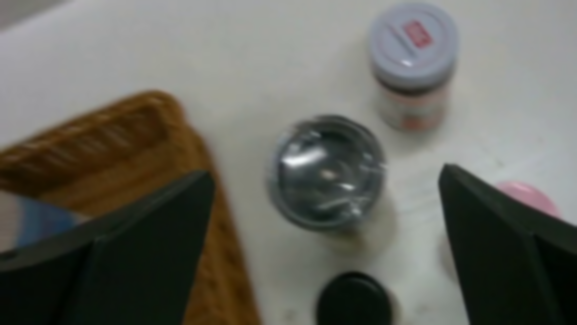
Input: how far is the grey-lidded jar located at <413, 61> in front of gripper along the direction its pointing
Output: 124 mm
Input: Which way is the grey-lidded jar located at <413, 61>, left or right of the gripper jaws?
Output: right
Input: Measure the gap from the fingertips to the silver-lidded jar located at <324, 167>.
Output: 63 mm
